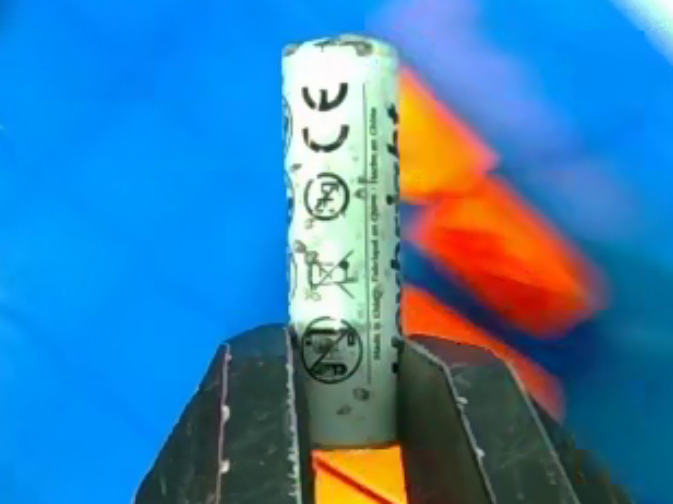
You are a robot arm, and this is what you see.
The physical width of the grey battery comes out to 1.4 centimetres.
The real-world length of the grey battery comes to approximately 5.0 centimetres.
